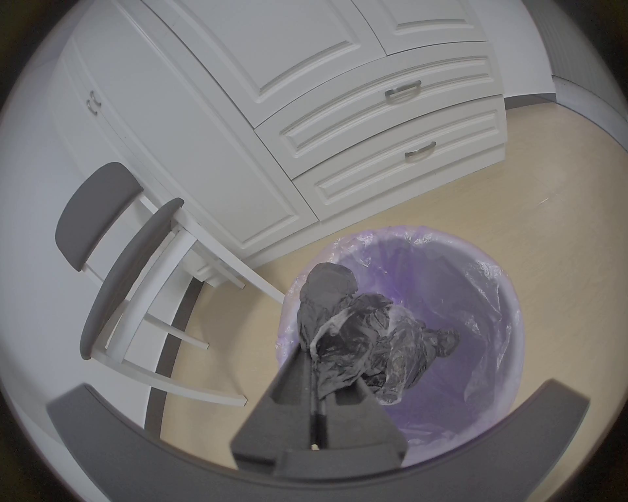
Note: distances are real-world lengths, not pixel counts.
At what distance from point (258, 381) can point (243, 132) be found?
0.708m

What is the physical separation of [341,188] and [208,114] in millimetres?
456

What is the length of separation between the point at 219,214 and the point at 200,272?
442 mm

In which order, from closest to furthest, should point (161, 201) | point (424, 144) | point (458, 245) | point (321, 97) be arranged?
point (458, 245), point (321, 97), point (424, 144), point (161, 201)

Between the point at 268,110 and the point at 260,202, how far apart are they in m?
0.288

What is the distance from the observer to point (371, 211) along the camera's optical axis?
0.588 meters

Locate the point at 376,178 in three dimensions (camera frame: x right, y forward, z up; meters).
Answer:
(0.200, 0.493, 0.232)

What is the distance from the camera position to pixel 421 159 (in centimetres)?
43.5

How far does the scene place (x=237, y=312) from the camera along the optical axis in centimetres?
66.8

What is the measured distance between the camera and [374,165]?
18.11 inches

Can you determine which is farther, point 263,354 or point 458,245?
point 263,354

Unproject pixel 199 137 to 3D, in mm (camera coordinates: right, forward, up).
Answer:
(-338, 379, 335)

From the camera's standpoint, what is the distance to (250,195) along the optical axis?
53.1cm

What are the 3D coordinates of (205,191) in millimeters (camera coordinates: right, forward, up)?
(-376, 507, 209)

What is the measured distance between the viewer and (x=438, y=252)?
151 mm

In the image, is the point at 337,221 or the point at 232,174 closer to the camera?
the point at 232,174

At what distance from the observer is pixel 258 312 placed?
0.599m

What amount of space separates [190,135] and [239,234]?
15.65 inches

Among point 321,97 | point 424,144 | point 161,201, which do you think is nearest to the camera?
point 321,97

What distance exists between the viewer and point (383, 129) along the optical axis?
1.251ft

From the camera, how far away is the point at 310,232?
0.654 metres

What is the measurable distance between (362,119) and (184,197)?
64.2cm

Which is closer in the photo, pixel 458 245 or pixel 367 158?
pixel 458 245
